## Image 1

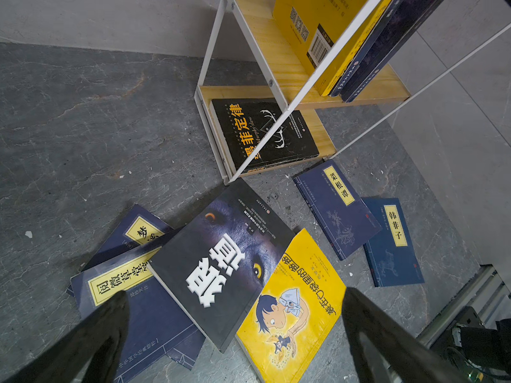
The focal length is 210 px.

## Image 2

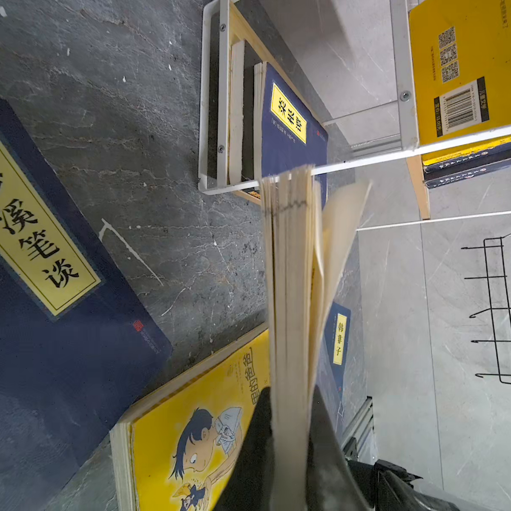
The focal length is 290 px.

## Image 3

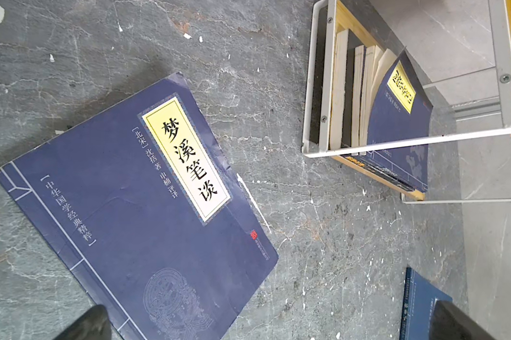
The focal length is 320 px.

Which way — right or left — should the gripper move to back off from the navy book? right
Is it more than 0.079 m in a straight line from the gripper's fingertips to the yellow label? yes
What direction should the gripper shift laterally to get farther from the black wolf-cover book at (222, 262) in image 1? right
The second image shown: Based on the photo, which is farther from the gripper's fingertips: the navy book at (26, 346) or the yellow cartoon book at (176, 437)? the yellow cartoon book
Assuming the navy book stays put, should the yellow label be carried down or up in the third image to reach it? down
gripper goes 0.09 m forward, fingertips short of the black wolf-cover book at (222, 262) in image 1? yes
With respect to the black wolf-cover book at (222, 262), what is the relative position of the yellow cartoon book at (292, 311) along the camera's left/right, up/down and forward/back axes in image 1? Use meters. 0.110 m to the right, 0.083 m down and 0.026 m forward
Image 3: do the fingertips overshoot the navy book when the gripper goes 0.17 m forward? yes
